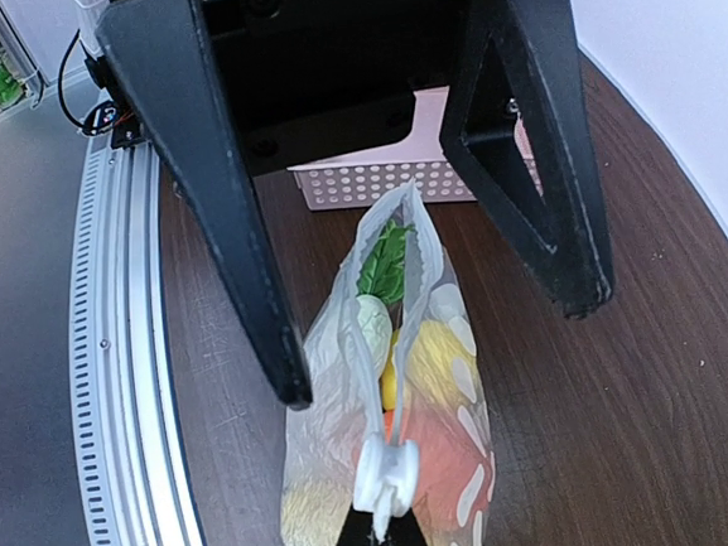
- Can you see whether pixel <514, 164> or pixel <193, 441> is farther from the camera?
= pixel <193, 441>
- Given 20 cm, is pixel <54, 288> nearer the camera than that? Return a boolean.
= false
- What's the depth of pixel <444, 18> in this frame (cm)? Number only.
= 9.8
